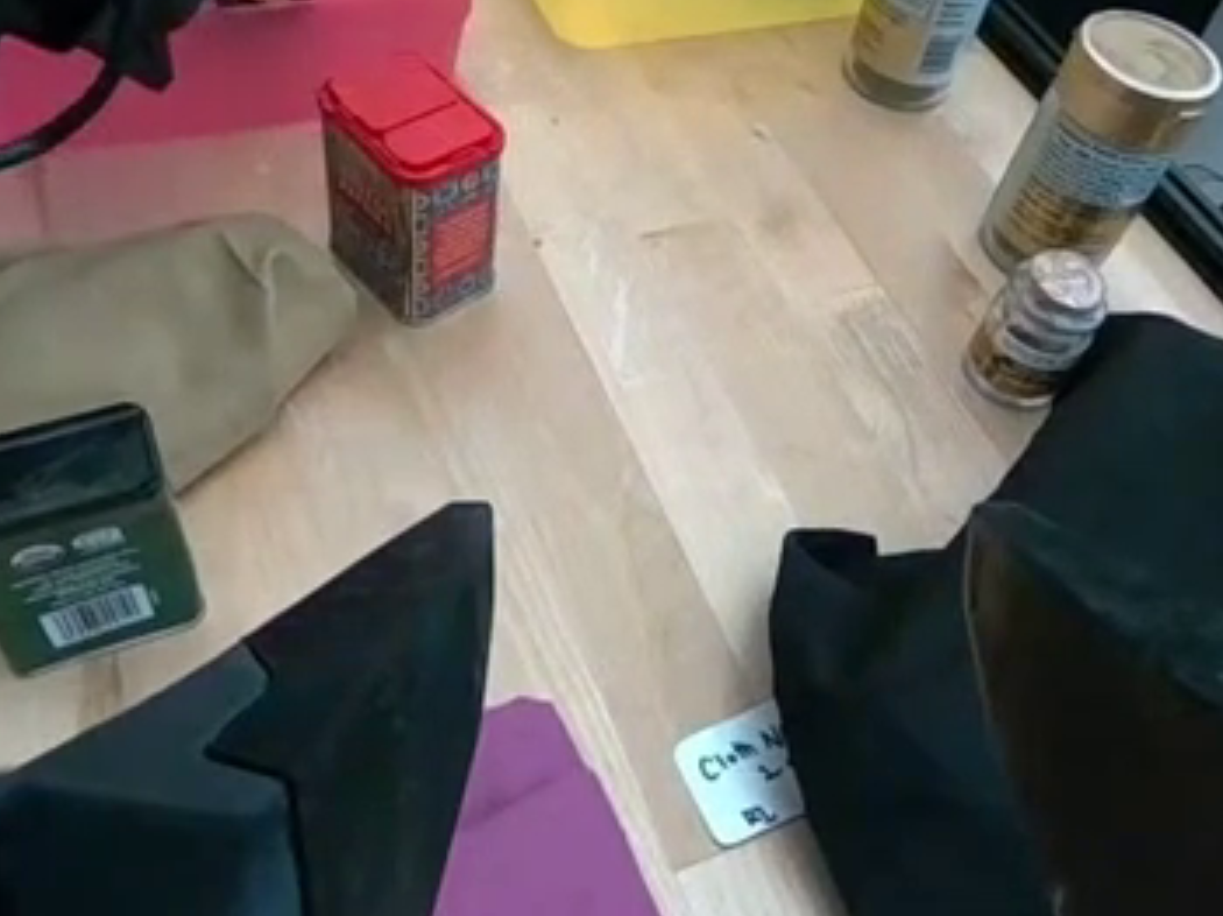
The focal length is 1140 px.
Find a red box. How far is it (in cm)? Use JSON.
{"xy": [417, 145], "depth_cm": 40.1}
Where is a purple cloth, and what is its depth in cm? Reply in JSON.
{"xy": [539, 903], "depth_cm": 29.4}
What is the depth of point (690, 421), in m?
0.442
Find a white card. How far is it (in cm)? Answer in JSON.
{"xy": [735, 767], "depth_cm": 35.5}
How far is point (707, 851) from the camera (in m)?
0.338
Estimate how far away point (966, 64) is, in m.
0.627
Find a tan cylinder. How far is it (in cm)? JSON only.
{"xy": [1140, 78], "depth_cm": 44.1}
